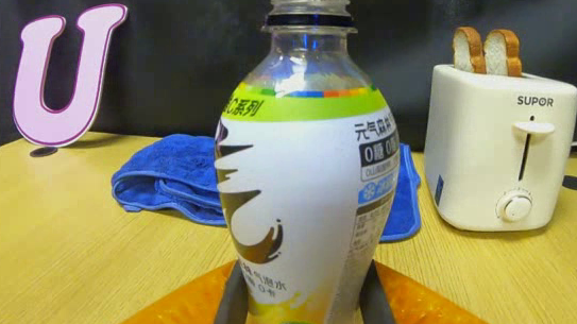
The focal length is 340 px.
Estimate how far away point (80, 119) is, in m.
0.543
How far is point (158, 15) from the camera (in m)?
0.540
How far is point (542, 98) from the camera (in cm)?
24.7
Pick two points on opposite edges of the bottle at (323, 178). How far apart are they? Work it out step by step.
True span ≈ 5.5 cm
Edge pixels: (218, 178), (395, 178)
Span in the image = 395 - 218 = 177 px
